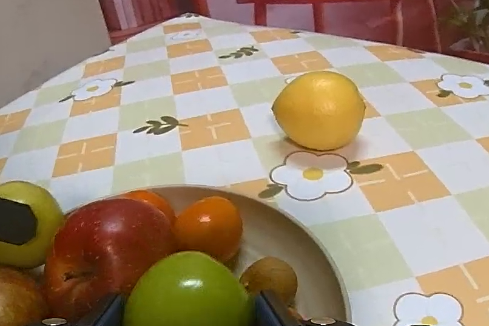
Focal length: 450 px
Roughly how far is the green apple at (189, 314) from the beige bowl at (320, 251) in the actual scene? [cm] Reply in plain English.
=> Straight-line distance, the green apple at (189, 314) to the beige bowl at (320, 251): 10.2 cm.
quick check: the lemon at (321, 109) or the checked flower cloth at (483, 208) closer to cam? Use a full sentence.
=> From the camera's viewpoint, the closer of the lemon at (321, 109) and the checked flower cloth at (483, 208) is the checked flower cloth.
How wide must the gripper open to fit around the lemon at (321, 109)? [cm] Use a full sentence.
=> To fit around the lemon at (321, 109), the fingers should spread 6.1 cm.
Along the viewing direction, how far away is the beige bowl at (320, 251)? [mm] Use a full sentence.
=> Seen from the camera, the beige bowl at (320, 251) lies at a depth of 207 mm.
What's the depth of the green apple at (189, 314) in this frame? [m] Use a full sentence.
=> The distance from the camera to the green apple at (189, 314) is 0.126 m.
